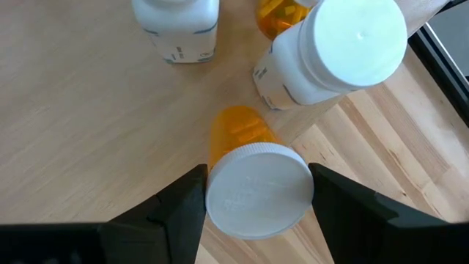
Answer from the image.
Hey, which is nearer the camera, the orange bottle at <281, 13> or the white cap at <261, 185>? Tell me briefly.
The closer one is the white cap.

